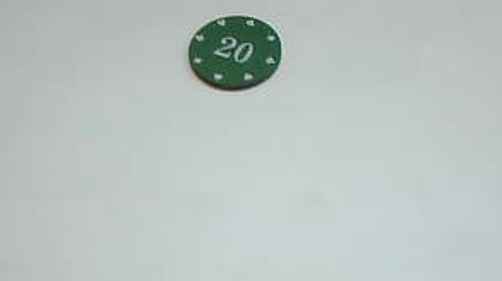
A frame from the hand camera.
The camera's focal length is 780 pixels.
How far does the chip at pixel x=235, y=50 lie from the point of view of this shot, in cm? 32.4
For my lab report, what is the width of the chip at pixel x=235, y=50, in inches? 1.5
